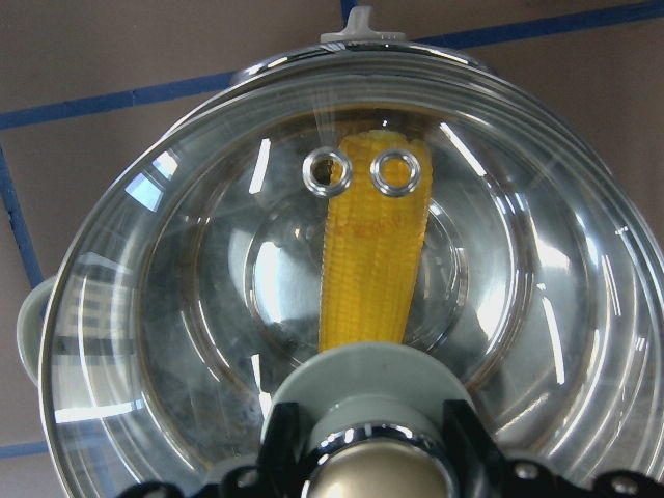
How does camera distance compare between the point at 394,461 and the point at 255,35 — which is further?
the point at 255,35

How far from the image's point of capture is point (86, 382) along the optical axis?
20.0cm

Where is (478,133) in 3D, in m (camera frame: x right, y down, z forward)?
(0.058, -0.047, 0.198)

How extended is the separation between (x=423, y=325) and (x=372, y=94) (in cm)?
16.1

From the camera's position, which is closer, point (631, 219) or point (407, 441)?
point (407, 441)

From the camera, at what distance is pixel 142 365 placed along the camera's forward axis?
0.738ft

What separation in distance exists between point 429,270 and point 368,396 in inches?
6.04

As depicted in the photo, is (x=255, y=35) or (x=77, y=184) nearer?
(x=255, y=35)

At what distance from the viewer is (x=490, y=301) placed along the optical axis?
281 millimetres

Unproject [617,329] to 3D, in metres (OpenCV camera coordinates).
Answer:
(0.119, 0.036, 0.203)

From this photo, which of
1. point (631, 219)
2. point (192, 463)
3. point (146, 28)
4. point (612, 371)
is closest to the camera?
point (631, 219)

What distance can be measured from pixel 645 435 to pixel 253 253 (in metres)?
0.206

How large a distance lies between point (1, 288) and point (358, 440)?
314 mm

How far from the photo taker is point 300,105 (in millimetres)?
185

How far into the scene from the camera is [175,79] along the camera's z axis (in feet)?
0.972

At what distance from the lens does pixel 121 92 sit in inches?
11.72

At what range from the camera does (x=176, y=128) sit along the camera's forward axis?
168 millimetres

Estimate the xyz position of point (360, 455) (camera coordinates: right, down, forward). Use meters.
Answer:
(0.006, 0.055, 0.125)

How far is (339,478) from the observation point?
0.122 meters

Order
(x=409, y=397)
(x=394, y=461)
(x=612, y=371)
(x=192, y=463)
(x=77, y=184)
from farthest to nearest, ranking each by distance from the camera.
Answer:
1. (x=77, y=184)
2. (x=192, y=463)
3. (x=612, y=371)
4. (x=409, y=397)
5. (x=394, y=461)

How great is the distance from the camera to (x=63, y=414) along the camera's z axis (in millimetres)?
190

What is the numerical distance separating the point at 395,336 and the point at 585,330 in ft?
0.292

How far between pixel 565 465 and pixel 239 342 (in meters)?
0.178
